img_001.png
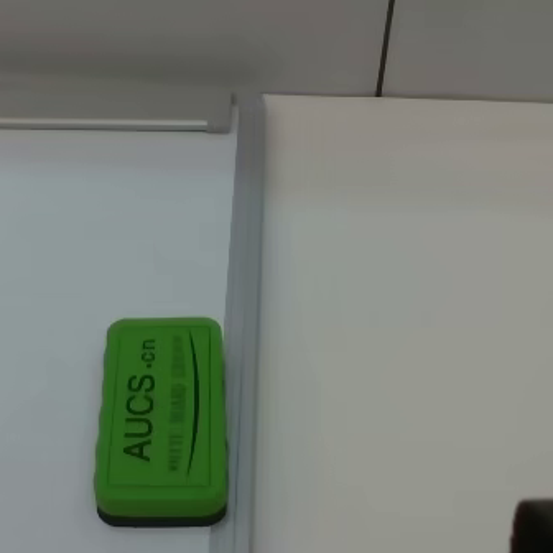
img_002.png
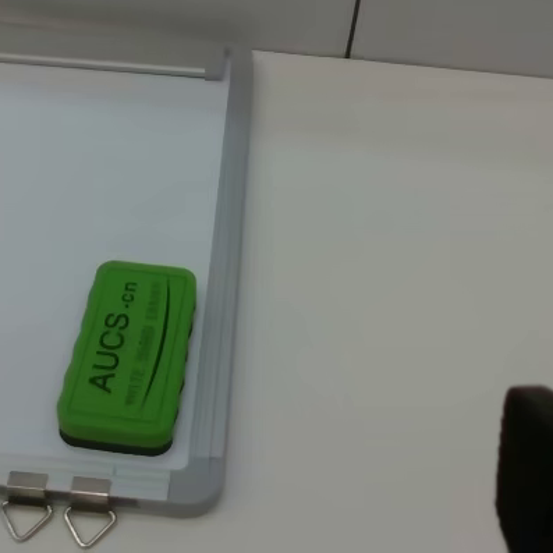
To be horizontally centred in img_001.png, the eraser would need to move right.
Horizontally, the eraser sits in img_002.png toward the left.
